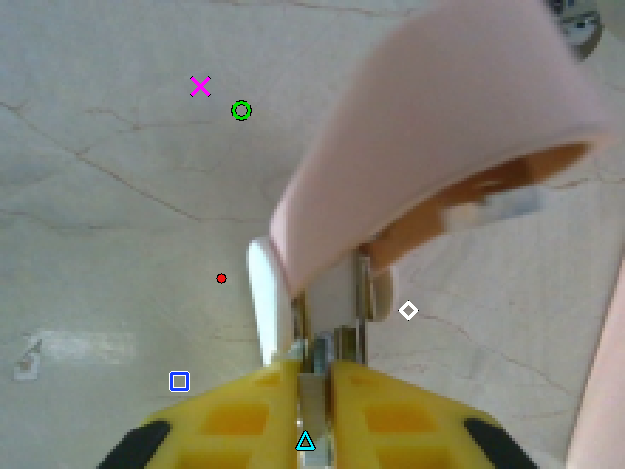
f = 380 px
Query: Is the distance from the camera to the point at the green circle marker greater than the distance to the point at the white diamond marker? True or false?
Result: false
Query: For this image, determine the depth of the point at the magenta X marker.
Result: 8.9 centimeters
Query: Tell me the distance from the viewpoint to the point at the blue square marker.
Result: 10.3 centimeters
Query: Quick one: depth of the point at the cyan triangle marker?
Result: 8.2 centimeters
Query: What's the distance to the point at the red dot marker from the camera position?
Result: 10.0 centimeters
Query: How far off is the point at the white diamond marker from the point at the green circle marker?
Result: 7.3 centimeters
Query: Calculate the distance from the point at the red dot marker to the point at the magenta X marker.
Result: 4.7 centimeters
